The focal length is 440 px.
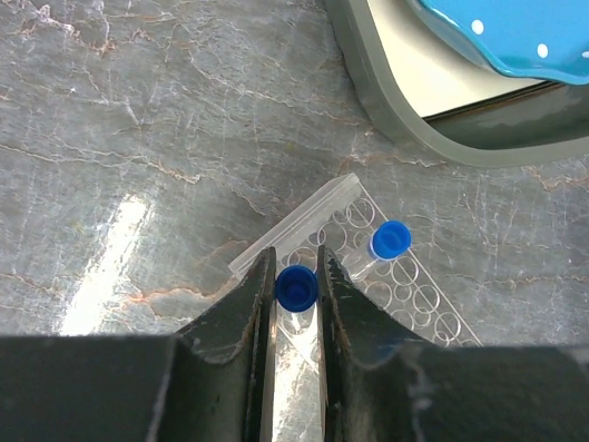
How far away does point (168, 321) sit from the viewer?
0.23 metres

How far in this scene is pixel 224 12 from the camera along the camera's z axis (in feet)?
0.77

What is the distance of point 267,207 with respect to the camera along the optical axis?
23.8cm

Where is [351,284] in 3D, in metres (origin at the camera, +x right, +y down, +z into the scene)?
(0.014, 0.016, 0.111)

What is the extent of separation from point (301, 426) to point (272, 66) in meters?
0.20

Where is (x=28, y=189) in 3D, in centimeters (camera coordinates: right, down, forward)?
(-12.9, -1.5, 21.1)

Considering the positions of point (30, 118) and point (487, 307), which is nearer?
point (30, 118)

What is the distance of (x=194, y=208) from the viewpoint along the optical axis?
0.751 ft

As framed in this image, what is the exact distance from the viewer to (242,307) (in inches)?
3.74

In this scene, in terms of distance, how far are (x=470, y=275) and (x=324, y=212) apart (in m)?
0.10

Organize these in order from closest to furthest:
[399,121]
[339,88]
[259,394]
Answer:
[259,394], [399,121], [339,88]

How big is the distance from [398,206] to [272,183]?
76 mm

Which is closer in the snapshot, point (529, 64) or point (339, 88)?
point (529, 64)

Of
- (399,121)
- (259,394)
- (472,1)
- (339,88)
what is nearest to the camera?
(259,394)

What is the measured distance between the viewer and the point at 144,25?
0.23 meters

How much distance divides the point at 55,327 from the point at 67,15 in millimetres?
155

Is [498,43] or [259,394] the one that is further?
[498,43]

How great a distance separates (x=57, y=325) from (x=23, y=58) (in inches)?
5.17

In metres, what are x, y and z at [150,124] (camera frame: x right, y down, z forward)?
(-0.074, -0.050, 0.225)

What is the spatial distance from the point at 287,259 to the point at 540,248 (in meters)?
0.17

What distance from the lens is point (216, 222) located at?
232 mm

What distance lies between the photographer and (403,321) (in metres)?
0.25

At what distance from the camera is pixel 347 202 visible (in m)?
0.24
